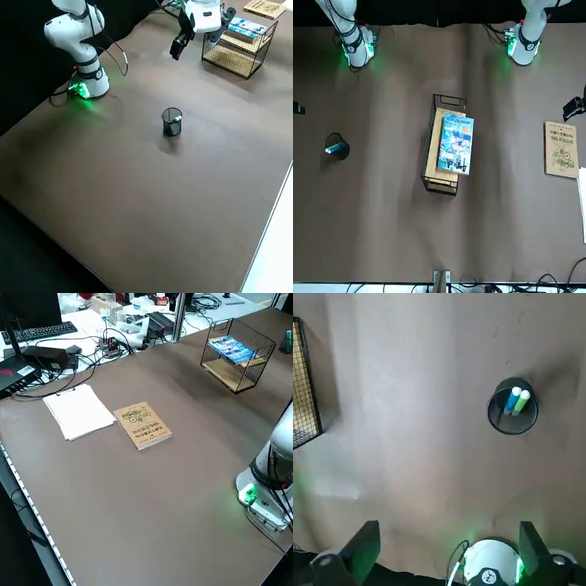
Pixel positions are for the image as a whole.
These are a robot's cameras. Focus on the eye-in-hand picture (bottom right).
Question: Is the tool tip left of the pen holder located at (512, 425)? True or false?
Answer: True

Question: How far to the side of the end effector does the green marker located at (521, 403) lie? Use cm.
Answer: Roughly 10.6 cm to the right.

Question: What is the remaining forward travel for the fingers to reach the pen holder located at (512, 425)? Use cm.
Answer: I'd say 31.8 cm.

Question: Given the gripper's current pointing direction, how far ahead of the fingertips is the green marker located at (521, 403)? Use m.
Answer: 0.261 m ahead.

